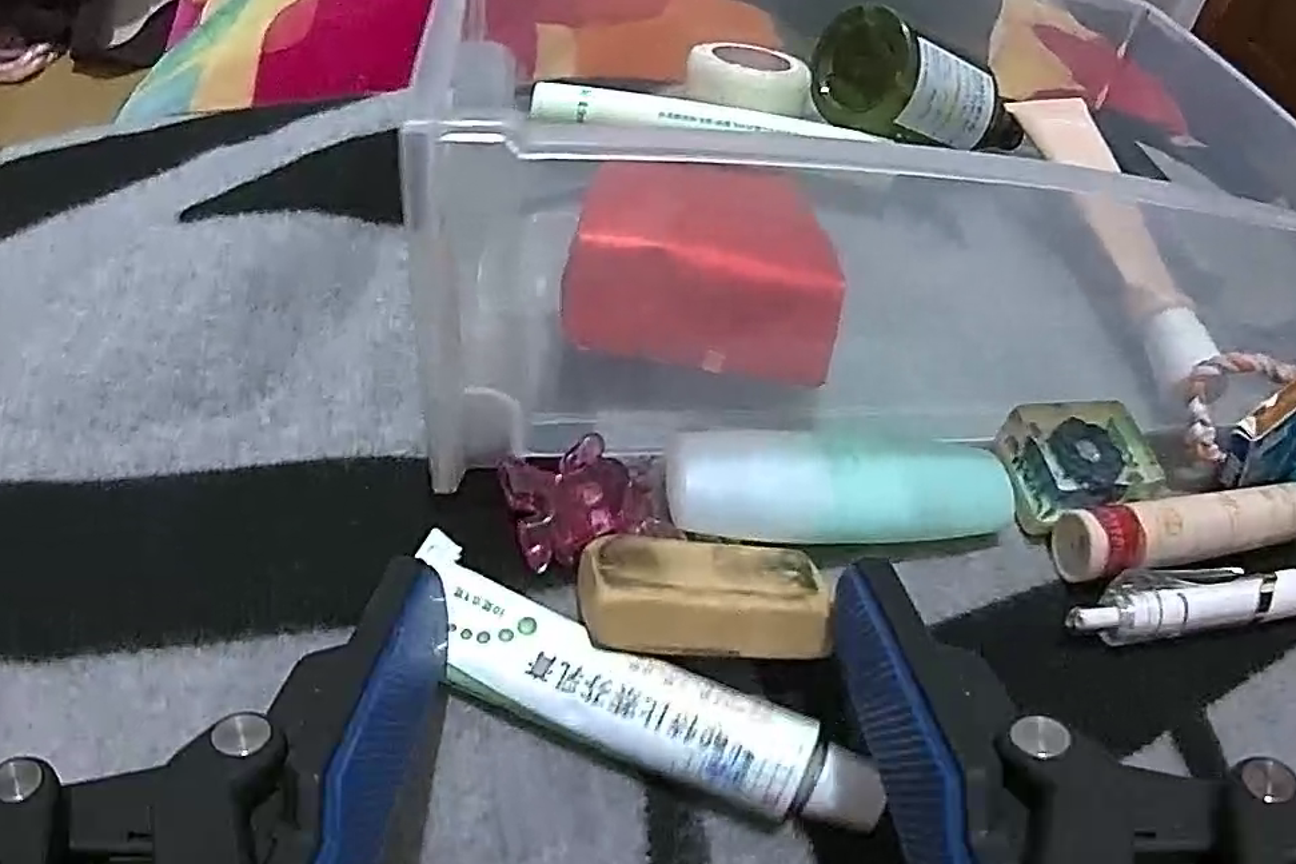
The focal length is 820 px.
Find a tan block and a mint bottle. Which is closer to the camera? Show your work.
Tan block: pixel (712, 582), depth ~ 12.0 cm
Mint bottle: pixel (845, 489), depth ~ 14.5 cm
Compare the depths: 12.0 < 14.5
Answer: tan block
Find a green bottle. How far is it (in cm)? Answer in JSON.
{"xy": [912, 88], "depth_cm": 21.6}
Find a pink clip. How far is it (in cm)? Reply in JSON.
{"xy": [571, 496], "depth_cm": 14.2}
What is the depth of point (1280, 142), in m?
0.20
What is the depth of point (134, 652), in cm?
11.4
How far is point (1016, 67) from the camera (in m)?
0.27
